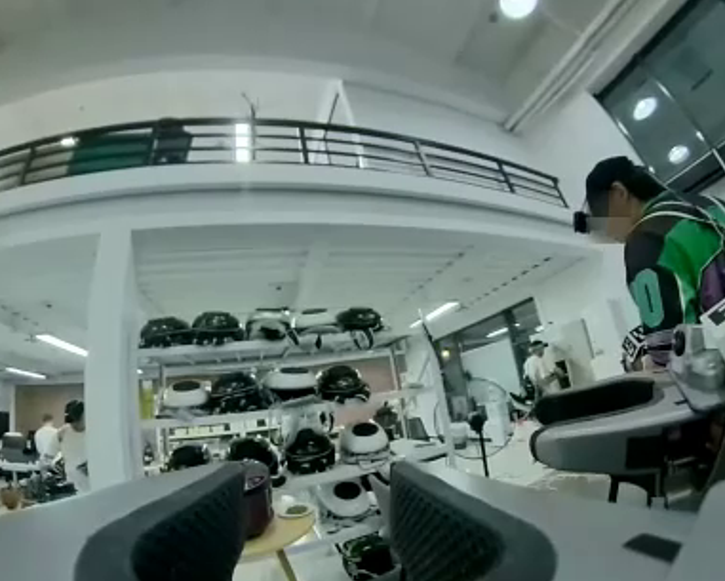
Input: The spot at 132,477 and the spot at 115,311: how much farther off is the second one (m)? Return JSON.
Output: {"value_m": 0.25}
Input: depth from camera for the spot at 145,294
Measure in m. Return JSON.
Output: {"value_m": 2.77}
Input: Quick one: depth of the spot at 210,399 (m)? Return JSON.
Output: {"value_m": 1.50}
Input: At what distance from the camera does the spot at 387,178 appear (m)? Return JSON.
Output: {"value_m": 2.28}
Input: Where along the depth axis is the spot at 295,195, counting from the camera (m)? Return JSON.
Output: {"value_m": 2.03}
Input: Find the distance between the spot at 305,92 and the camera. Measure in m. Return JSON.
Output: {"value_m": 3.45}
